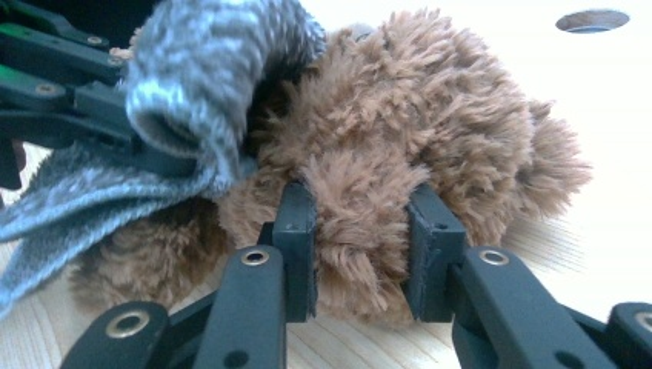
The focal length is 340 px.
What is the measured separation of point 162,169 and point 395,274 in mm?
79

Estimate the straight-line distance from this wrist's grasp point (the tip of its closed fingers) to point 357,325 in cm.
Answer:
6.9

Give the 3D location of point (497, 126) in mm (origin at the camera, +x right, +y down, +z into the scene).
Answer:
(50, -17, 98)

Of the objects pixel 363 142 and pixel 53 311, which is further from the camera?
pixel 53 311

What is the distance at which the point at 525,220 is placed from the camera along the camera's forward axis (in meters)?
0.166

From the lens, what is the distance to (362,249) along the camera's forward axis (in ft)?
0.283

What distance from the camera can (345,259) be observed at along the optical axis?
85mm

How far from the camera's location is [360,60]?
97 mm

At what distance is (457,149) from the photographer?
9.7cm

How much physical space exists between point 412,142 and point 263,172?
4.5 centimetres

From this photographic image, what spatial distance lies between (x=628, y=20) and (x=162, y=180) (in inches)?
14.38

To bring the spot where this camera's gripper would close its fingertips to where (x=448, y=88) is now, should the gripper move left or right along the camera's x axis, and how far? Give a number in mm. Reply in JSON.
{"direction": "right", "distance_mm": 27}

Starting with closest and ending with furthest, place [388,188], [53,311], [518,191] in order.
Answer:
[388,188]
[518,191]
[53,311]

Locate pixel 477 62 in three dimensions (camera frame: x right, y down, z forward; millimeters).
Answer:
(46, -37, 100)

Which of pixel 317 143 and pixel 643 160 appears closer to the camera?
pixel 317 143

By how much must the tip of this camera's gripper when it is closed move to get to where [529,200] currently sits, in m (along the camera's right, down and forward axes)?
(0.068, 0.000, 0.012)

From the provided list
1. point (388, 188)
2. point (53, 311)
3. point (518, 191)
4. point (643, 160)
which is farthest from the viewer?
point (53, 311)

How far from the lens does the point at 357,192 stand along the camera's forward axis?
89mm

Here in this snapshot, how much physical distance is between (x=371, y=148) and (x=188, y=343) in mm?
63

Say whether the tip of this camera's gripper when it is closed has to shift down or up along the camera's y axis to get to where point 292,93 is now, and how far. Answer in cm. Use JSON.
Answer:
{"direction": "up", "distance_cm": 3.4}

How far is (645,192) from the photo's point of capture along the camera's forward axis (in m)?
0.159

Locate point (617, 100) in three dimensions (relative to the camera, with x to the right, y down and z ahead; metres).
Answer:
(0.183, -0.052, 0.208)

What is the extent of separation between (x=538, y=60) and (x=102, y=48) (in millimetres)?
294

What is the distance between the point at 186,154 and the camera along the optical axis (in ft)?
0.340

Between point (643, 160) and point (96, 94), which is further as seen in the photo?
point (643, 160)

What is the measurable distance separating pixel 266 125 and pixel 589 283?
0.145 m

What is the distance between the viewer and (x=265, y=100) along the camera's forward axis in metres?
0.120
